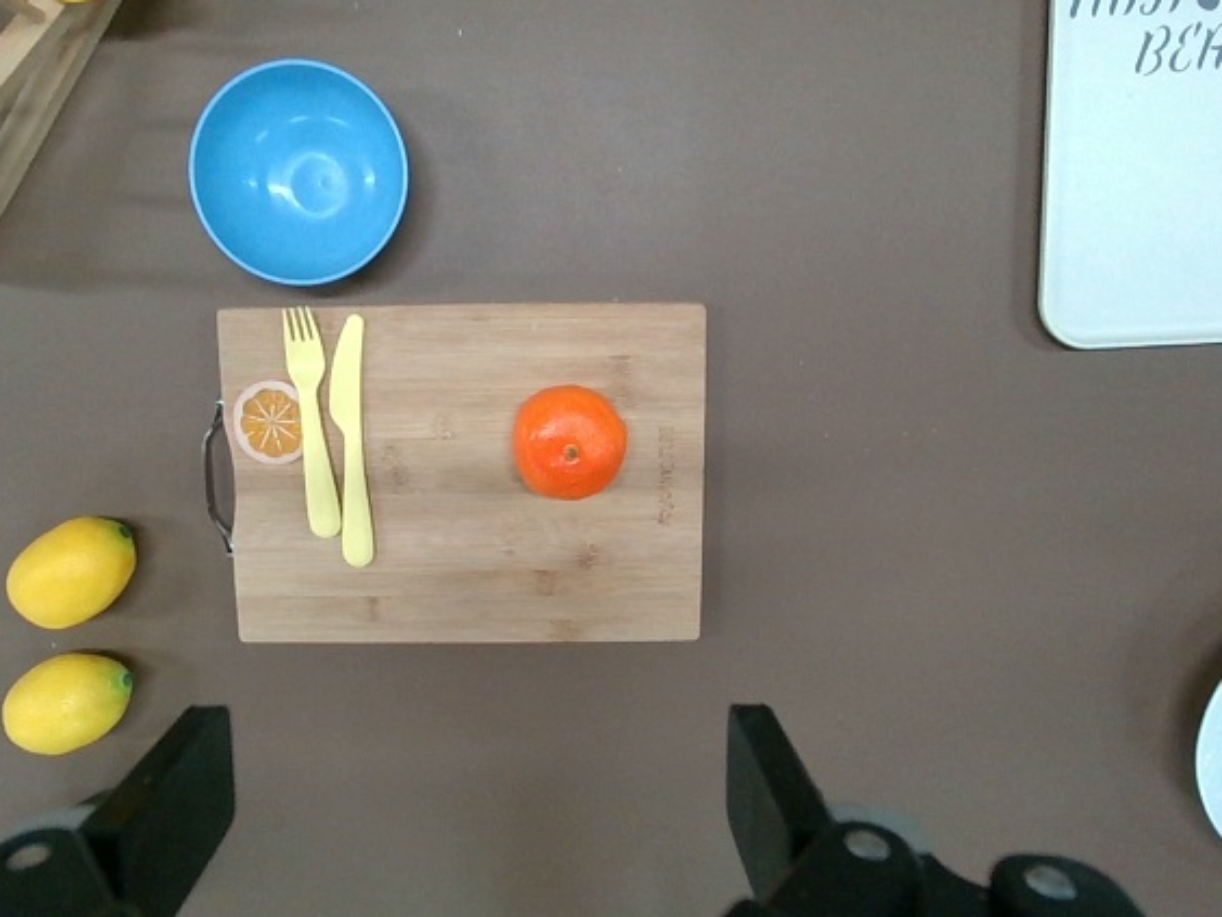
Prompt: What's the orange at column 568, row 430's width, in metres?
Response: 0.070 m.

